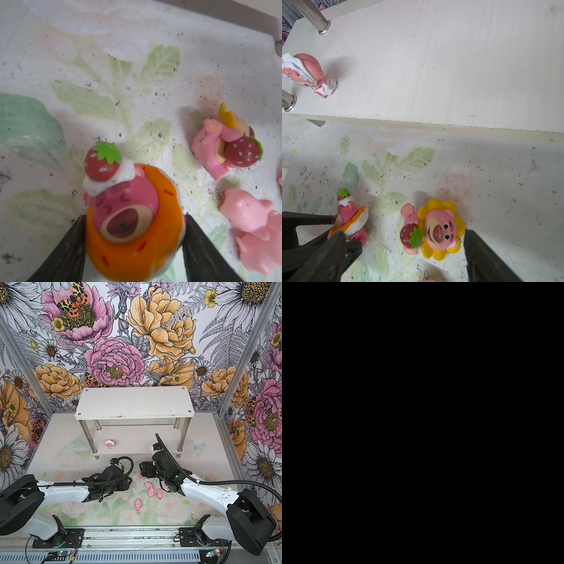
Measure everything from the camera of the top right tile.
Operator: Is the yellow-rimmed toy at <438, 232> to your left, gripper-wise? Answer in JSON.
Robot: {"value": false}
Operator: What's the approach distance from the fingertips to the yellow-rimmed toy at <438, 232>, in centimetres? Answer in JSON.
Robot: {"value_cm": 4.2}
